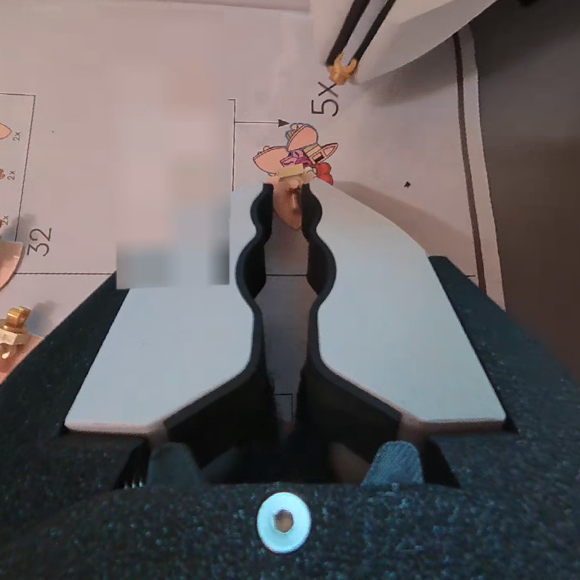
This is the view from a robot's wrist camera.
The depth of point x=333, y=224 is 10.4 centimeters.
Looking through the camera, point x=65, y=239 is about 13.7 centimeters away.
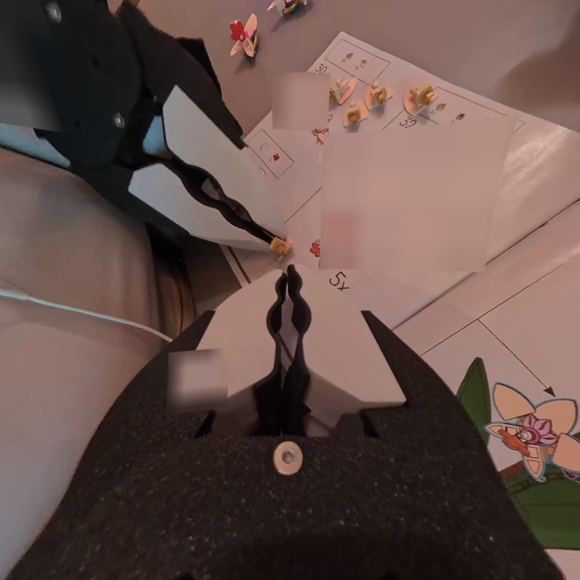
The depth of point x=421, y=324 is 12.2 centimeters.
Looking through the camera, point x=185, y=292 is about 22.9 centimeters away.
